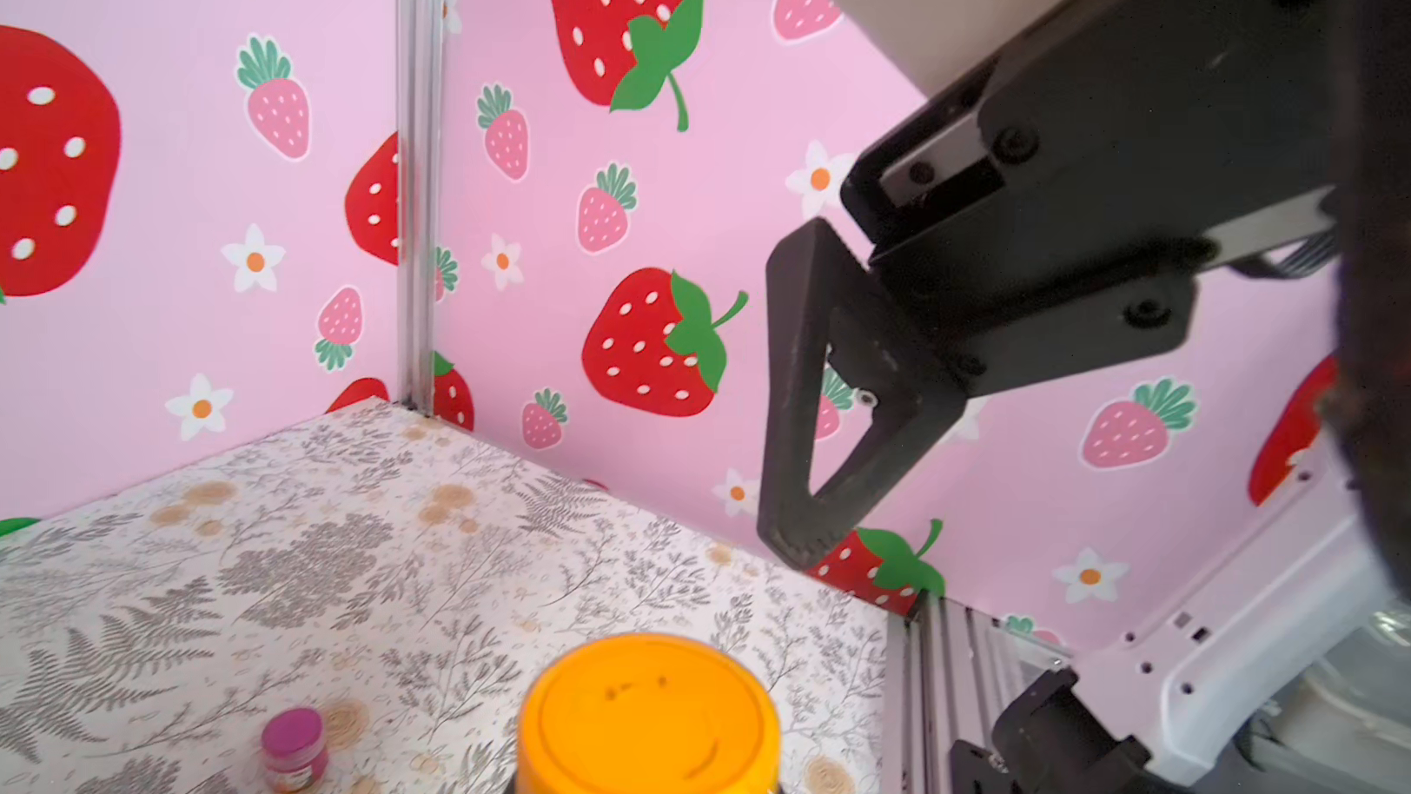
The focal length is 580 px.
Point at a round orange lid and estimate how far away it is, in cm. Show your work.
Position in the image: (646, 719)
Edges: (519, 747), (779, 747)
Size in the image = 779 - 519 = 260 px
True size ~ 3.0 cm
Distance from the camera = focal length * true size / size in the image = 580 * 3.0 / 260 = 6.7 cm
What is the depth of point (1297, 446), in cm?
48.7
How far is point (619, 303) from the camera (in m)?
0.666
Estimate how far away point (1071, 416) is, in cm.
54.0
